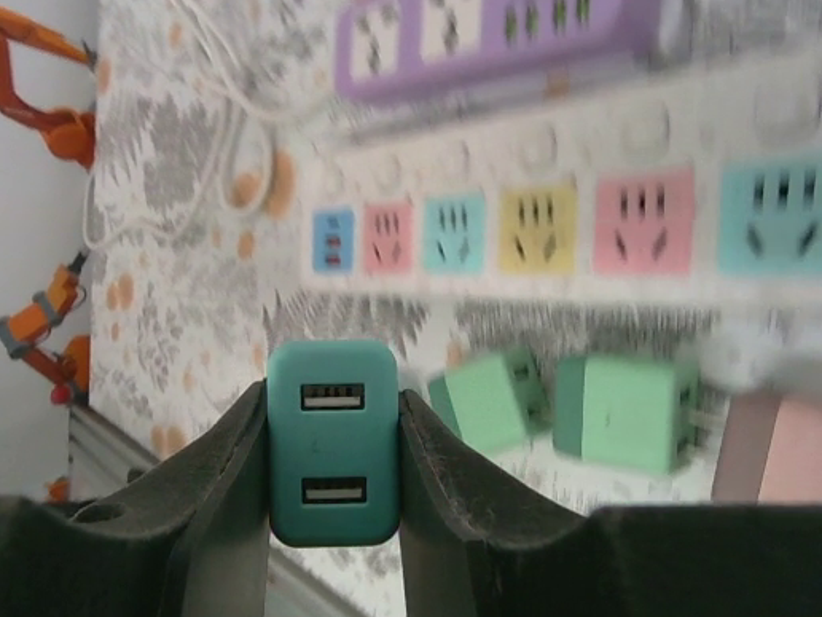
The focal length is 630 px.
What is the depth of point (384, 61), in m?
0.307
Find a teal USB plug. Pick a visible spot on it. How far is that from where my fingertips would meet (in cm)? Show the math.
Where the fingertips would meet: at (336, 400), depth: about 14.9 cm
Teal USB plug: at (332, 389), depth: about 12.1 cm
Ahead = object depth - fingertip depth = 12.1 - 14.9 = -2.8 cm
Right of the fingertips: about -0.1 cm
Down from the fingertips: about -0.6 cm
Straight-line distance = sqrt(ahead^2 + right^2 + down^2) = sqrt((-2.8)^2 + (-0.1)^2 + (-0.6)^2) = 2.9 cm
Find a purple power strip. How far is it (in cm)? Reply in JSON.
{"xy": [520, 7], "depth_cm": 24.9}
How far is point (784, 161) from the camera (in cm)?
18.3
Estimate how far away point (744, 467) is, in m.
0.196
